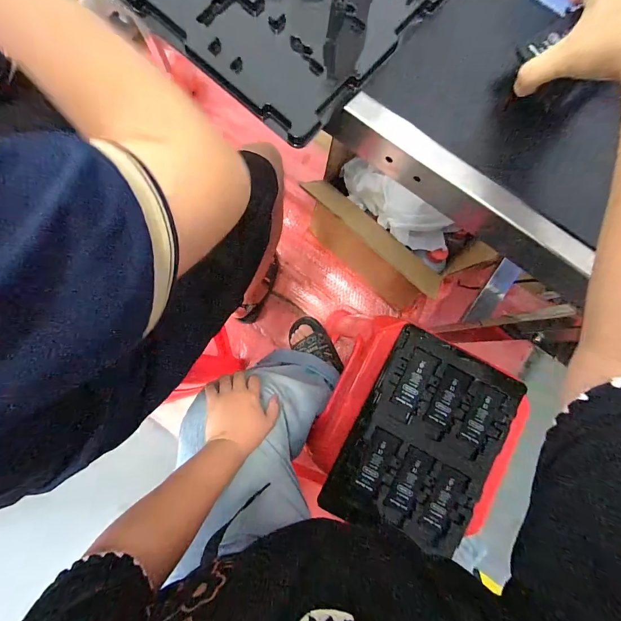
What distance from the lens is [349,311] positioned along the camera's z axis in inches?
41.62

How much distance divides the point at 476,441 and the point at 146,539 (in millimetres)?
492

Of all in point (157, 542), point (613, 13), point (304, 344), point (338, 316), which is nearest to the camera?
point (613, 13)

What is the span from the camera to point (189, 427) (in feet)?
1.58

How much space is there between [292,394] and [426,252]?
49.2 centimetres

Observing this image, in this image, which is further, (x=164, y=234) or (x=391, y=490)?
(x=391, y=490)

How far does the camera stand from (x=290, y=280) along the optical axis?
1044mm

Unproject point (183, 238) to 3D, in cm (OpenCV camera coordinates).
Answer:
(-8.7, -5.0, 22.0)

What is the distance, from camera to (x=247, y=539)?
423 millimetres

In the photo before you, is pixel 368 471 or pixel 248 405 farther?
pixel 368 471

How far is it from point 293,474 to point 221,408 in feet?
0.57

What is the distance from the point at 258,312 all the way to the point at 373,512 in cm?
67.4

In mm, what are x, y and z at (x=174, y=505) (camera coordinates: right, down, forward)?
(-144, 206, 336)

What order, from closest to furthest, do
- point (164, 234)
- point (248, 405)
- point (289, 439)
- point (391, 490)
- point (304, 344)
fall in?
point (164, 234)
point (248, 405)
point (391, 490)
point (289, 439)
point (304, 344)

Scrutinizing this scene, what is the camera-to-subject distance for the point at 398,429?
53.9cm

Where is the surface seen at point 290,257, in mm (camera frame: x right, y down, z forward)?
(-68, -175, 1065)

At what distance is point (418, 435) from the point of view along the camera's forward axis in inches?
21.29

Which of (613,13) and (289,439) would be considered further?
(289,439)

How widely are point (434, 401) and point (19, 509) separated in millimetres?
1619

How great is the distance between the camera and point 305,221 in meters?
1.02

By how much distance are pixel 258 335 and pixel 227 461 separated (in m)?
0.63

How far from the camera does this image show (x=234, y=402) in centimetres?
46.1

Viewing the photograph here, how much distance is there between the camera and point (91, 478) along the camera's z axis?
1.40 meters
